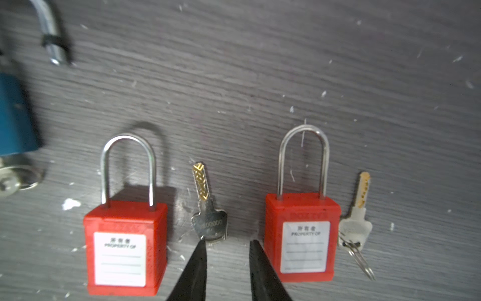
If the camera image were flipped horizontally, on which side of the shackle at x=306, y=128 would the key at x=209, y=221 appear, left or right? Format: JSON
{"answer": "right"}

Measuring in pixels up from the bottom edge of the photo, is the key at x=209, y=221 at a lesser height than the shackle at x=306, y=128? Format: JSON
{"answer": "yes"}

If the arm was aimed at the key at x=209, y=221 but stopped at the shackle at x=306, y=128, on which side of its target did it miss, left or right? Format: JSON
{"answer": "right"}

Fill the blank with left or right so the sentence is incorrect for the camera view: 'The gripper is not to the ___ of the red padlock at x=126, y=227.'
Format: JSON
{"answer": "right"}

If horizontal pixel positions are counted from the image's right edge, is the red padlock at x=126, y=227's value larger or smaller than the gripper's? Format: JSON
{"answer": "larger"}

